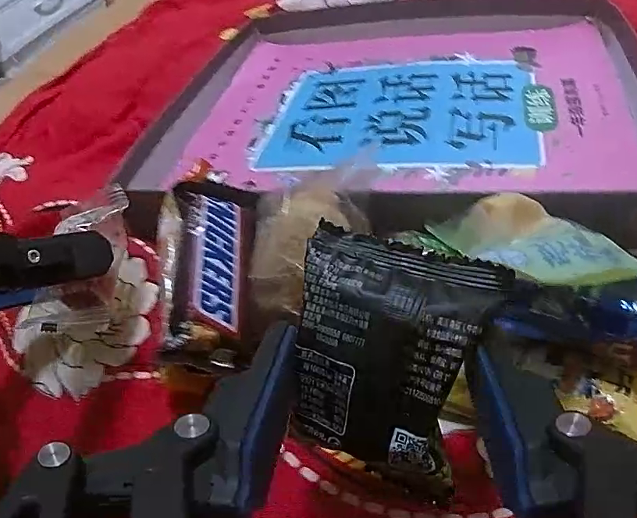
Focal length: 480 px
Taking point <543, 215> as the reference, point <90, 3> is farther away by fifty inches.
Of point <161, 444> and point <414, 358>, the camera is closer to point <161, 444>.
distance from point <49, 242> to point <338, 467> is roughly five inches
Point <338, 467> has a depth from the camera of six inches.
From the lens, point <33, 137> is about sixteen inches away.
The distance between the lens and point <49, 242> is six inches.
